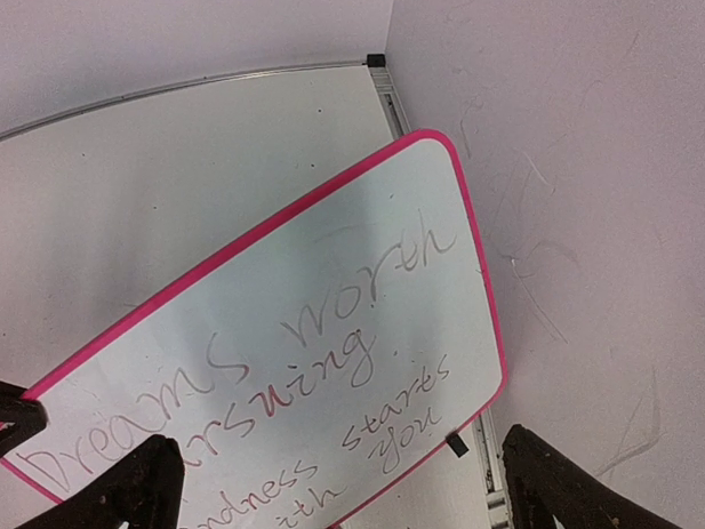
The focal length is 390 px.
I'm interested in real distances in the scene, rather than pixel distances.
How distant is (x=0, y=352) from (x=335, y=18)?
68.3 cm

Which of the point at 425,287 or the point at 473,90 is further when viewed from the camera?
the point at 473,90

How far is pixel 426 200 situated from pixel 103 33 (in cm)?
55.9

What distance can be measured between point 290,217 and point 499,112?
23.0 centimetres

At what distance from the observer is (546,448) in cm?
8.1

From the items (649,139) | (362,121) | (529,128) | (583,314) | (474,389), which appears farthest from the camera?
(362,121)

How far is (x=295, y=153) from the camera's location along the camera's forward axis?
1.653 feet

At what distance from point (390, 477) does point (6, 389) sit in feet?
0.989

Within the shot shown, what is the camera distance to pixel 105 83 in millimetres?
525

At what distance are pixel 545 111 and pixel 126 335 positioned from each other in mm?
315

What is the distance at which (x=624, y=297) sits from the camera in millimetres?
211

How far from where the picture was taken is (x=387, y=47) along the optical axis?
586 millimetres

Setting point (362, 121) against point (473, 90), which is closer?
point (473, 90)

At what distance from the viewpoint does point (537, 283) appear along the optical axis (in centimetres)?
30.7

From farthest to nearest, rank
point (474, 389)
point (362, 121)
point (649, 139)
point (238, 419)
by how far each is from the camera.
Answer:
1. point (362, 121)
2. point (474, 389)
3. point (238, 419)
4. point (649, 139)

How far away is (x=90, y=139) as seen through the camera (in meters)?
0.499

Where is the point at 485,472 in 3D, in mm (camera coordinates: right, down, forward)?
(142, 221, 364)

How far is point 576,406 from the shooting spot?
0.262 m

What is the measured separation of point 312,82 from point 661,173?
1.679 feet

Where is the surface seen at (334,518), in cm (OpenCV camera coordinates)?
(-1.4, 22.3, 29.7)

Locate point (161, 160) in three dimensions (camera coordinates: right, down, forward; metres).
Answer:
(-0.263, -0.144, 0.489)

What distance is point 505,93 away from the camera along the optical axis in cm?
30.5

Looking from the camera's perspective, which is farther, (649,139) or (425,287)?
(425,287)
